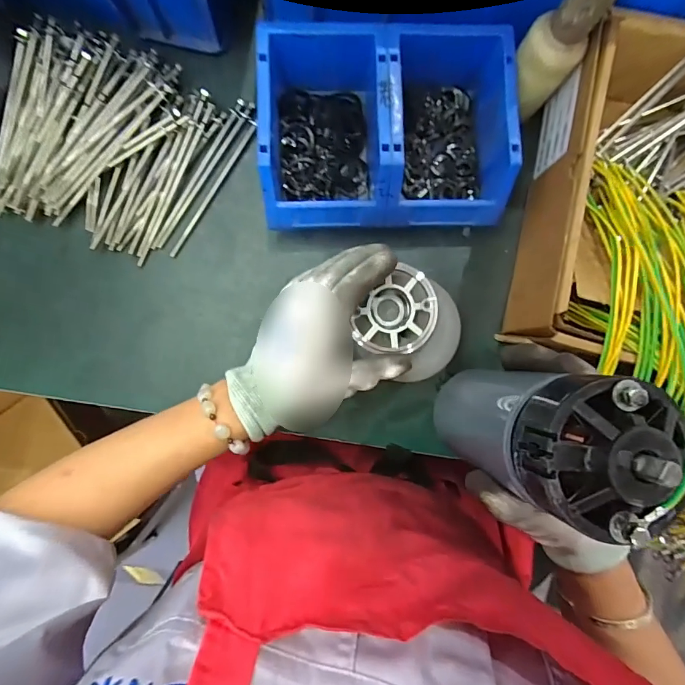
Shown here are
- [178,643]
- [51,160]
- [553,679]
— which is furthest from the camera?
[51,160]

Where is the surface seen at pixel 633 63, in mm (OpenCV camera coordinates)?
(253, -242, 355)

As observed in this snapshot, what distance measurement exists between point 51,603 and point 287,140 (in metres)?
0.381

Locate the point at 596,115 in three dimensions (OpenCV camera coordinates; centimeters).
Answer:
(19.5, -17.4, 31.4)

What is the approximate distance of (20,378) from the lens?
14.82 inches

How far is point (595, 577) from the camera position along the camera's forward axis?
28.2cm

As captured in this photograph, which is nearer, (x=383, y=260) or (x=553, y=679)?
(x=553, y=679)

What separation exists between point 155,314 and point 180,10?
27.0cm

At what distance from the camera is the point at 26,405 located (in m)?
0.624

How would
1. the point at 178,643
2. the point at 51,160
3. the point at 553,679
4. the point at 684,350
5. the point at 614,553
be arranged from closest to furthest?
the point at 178,643, the point at 553,679, the point at 614,553, the point at 684,350, the point at 51,160

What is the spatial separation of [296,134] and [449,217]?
16.4 cm

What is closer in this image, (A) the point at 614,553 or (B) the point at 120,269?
(A) the point at 614,553

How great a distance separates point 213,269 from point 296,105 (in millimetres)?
177

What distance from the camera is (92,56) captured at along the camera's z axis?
371 millimetres

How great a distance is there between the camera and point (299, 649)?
18.2cm

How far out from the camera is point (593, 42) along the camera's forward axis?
0.323m

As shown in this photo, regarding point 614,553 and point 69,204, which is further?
point 69,204

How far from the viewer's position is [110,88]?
14.96 inches

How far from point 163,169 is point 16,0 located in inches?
7.90

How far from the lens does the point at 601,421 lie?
0.571 ft

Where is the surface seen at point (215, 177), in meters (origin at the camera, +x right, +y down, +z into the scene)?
(-0.123, -0.159, 0.394)

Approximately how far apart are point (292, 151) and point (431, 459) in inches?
12.61

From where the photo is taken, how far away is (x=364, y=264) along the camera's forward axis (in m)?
0.288
